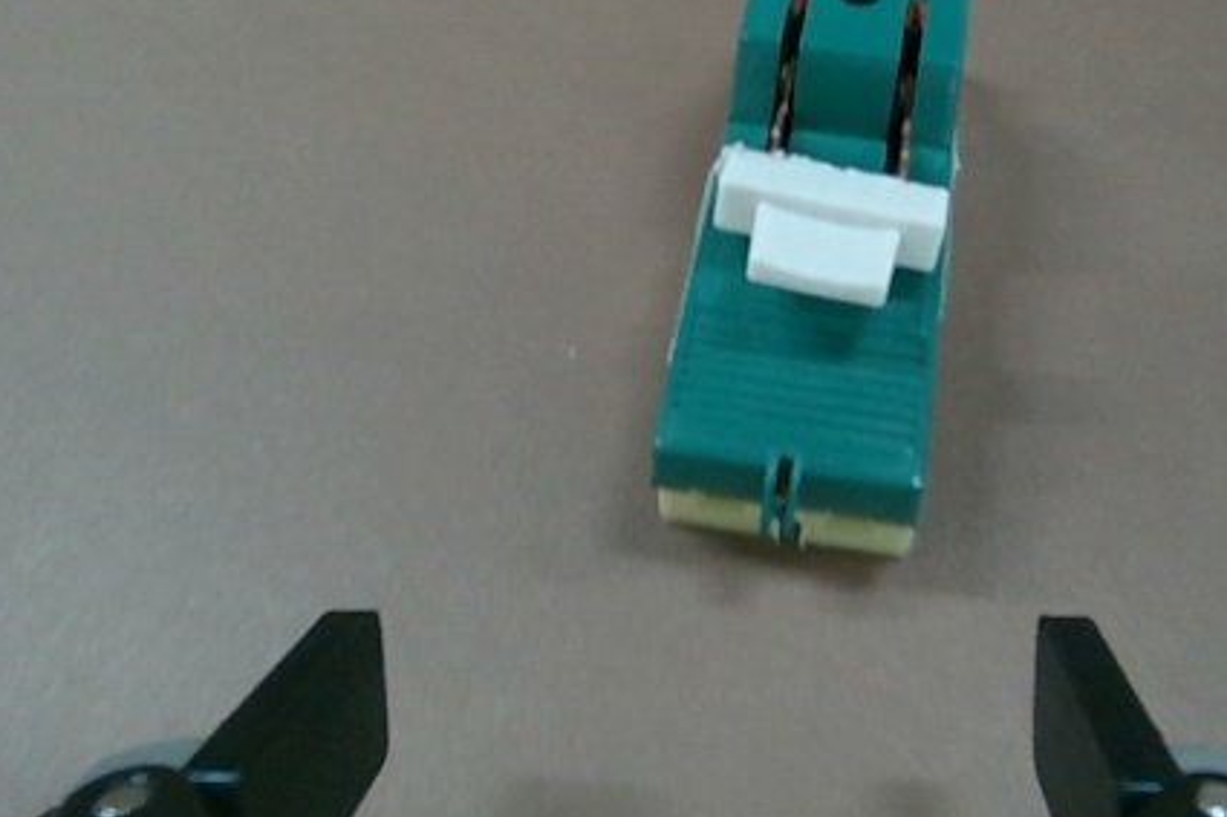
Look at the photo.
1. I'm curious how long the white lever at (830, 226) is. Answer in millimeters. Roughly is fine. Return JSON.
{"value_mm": 37}
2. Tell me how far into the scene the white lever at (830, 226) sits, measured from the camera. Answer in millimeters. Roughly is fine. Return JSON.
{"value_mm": 180}
